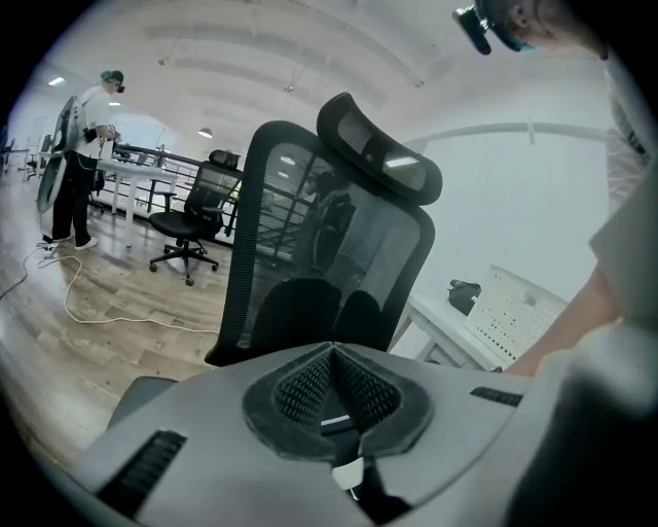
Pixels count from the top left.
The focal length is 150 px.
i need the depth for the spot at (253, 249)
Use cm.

About 24.2 cm

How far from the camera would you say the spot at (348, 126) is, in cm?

About 25.6 cm

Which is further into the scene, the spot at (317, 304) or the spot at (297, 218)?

The spot at (317, 304)

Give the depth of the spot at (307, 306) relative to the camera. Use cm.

About 30.8 cm

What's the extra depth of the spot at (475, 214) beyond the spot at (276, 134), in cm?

About 57.4 cm

